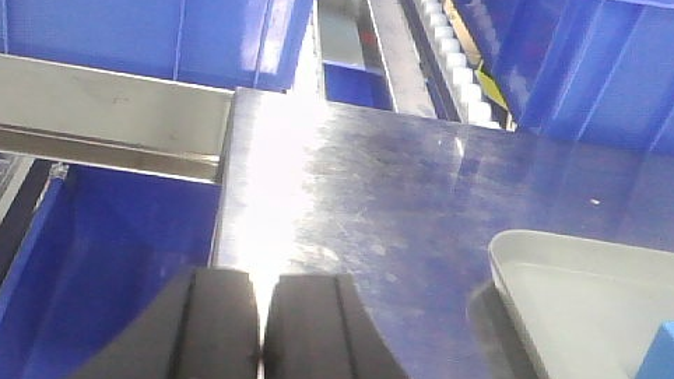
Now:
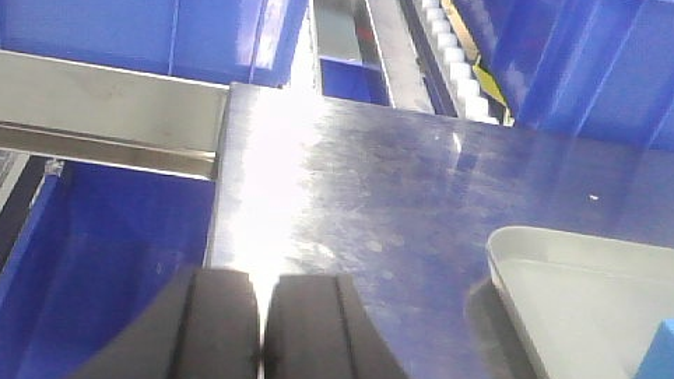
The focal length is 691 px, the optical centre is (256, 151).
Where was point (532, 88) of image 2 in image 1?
[533, 93]
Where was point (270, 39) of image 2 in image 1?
[274, 45]
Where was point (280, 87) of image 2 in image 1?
[284, 92]
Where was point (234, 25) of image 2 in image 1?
[239, 31]
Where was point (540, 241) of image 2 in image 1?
[541, 244]
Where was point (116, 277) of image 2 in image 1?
[120, 280]
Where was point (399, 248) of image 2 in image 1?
[402, 251]
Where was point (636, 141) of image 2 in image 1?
[638, 146]
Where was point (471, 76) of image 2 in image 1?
[474, 80]
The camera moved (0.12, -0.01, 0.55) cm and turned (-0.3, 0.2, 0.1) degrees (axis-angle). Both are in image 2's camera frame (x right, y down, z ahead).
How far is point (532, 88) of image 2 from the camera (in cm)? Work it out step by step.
In image 1: (533, 93)
Lens distortion: small
Corrected for the turn = (533, 93) rotated by (0.3, -0.2, -0.1) degrees = (530, 89)
Parallax in x = 530 - 532 = -2 px, too small to triangulate
Estimated depth: about 57.4 cm
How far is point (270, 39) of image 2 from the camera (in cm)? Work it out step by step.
In image 1: (274, 45)
Lens distortion: small
Corrected for the turn = (274, 45) rotated by (0.3, -0.2, -0.1) degrees = (271, 41)
Parallax in y = 41 - 39 = 2 px, too small to triangulate
Estimated depth: about 54.9 cm
